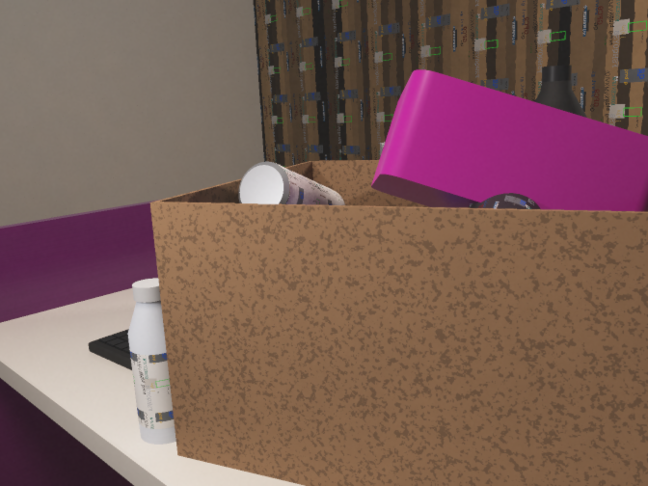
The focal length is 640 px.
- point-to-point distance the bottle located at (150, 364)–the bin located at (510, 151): 34.1 centimeters
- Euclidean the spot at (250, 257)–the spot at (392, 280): 10.9 centimeters
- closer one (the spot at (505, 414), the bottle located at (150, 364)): The spot at (505, 414)
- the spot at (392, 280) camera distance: 42.5 centimeters
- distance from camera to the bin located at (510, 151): 47.1 centimeters
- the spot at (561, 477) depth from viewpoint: 40.9 centimeters
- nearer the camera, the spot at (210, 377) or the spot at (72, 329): The spot at (210, 377)
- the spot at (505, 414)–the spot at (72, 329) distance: 64.9 centimeters
